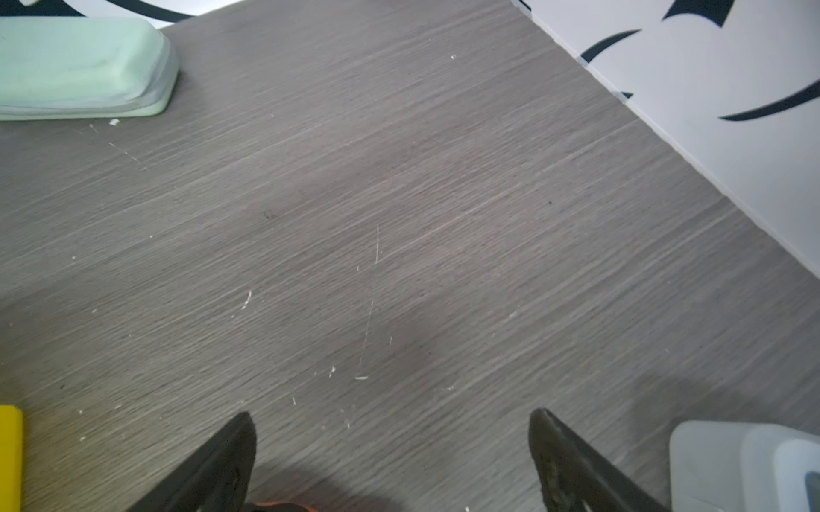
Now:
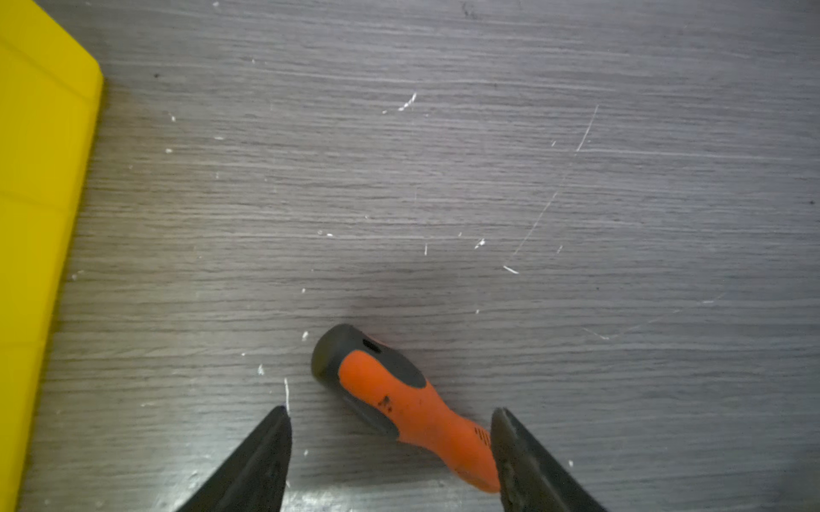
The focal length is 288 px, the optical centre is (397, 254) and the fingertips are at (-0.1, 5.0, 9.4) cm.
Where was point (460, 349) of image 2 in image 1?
[345, 464]
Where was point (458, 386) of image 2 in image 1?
[355, 497]
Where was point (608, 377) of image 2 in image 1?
[466, 418]
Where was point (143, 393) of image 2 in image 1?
out of view
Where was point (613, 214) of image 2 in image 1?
[419, 292]
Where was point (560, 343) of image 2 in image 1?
[419, 413]
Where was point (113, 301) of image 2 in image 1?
out of view
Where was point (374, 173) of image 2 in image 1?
[238, 364]
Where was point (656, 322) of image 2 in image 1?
[483, 352]
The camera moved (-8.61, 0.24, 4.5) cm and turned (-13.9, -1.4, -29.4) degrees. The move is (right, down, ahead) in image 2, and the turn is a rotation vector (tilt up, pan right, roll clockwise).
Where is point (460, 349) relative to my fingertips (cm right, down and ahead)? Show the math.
In image 1: (345, 464)
Lens distortion: small
With the camera's turn undone = (345, 464) rotated by (13.9, 1.4, 29.4) degrees = (289, 331)
Shift in x = 289 - 460 = -171 px
Pixels from centre = 289 - 397 = -108 px
Depth = (focal length × move right - pixels from centre × move ahead) / shift = (288 × (-8.61) - (-108) × 4.5) / (-171) = (-2479.68 - (-486)) / (-171) = -1993.68 / (-171) = 11.7 cm
Right of the camera ≈ 2.5 cm
Down from the camera ≈ 3.6 cm
Offset = (right, down, depth) - fingertips = (2.5, 3.6, 11.7) - (-0.1, 5.0, 9.4) = (2.6, -1.4, 2.3) cm
Would closing now pinch that exact spot? no
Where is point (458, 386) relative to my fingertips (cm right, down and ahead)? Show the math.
In image 1: (355, 497)
Lens distortion: small
With the camera's turn undone = (355, 497) rotated by (13.9, 1.4, 29.4) degrees = (285, 357)
Shift in x = 285 - 458 = -173 px
Pixels from centre = 285 - 397 = -112 px
Depth = (focal length × move right - pixels from centre × move ahead) / shift = (288 × (-8.61) - (-112) × 4.5) / (-173) = (-2479.68 - (-504)) / (-173) = -1975.68 / (-173) = 11.4 cm
Right of the camera ≈ 2.4 cm
Down from the camera ≈ 4.9 cm
Offset = (right, down, depth) - fingertips = (2.4, 4.9, 11.4) - (-0.1, 5.0, 9.4) = (2.5, -0.1, 2.0) cm
Would closing now pinch that exact spot? no
